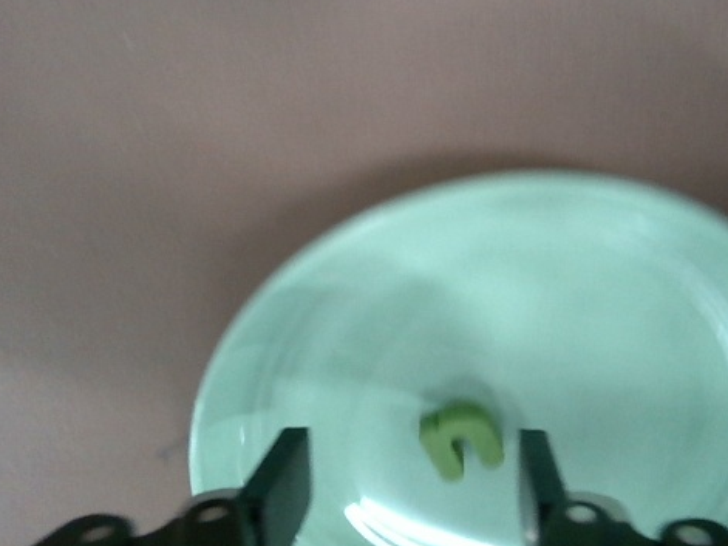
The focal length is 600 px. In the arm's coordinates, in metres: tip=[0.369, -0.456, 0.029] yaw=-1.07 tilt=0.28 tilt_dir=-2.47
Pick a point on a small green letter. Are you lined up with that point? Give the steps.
Small green letter: at (459, 438)
Going straight down, the gripper lands at: (413, 412)
Gap right in the picture ≈ 0.015 m
Gap up in the picture ≈ -0.013 m
Picture right, in the arm's axes = (cos(yaw), sin(yaw)) = (cos(-1.07), sin(-1.07)) = (0.480, -0.877)
Picture up, in the arm's axes = (-sin(yaw), cos(yaw)) = (0.877, 0.480)
Move = gap right · picture right + gap up · picture up = 0.015 · (0.480, -0.877) + (-0.013) · (0.877, 0.480) = (-0.004, -0.019) m
Goal = tip + move = (0.369, -0.456) + (-0.004, -0.019) = (0.365, -0.475) m
Length of the move = √((-0.004)² + (-0.019)²) = 0.019 m
Lined up (within 0.02 m)? 0.019 < 0.02, so yes
